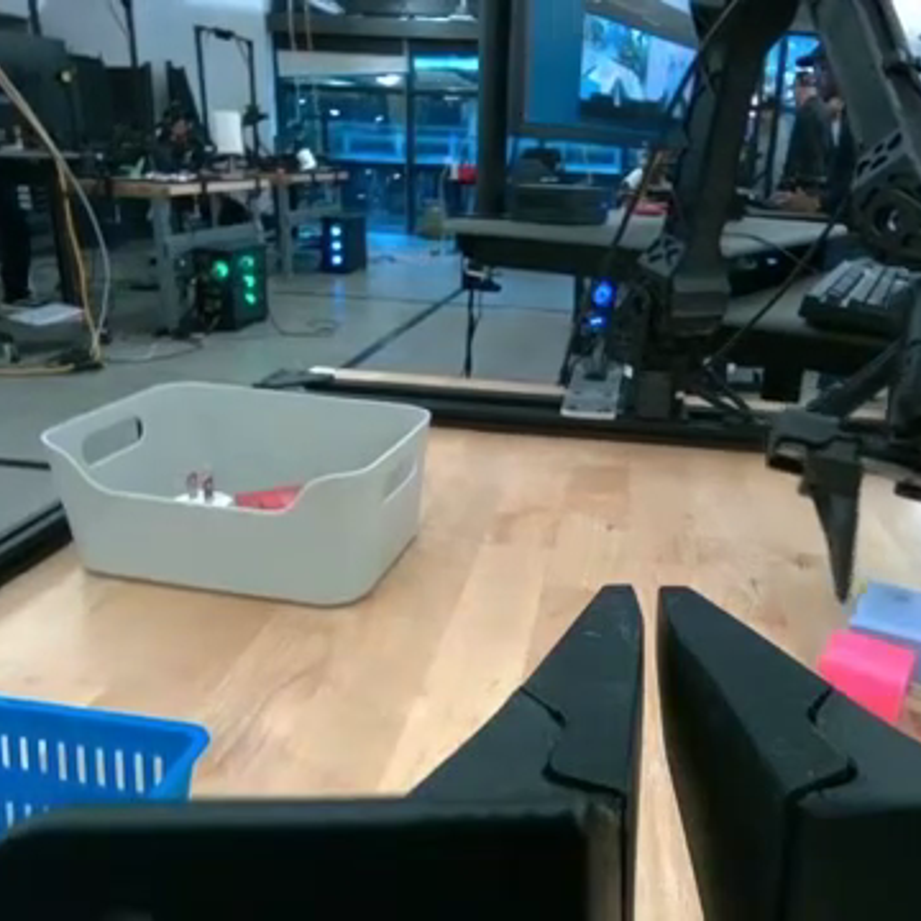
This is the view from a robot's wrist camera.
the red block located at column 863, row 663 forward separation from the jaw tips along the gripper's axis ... 256 mm
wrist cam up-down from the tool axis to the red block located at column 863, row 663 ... Down 175 mm
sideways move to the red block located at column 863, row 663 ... Right 136 mm
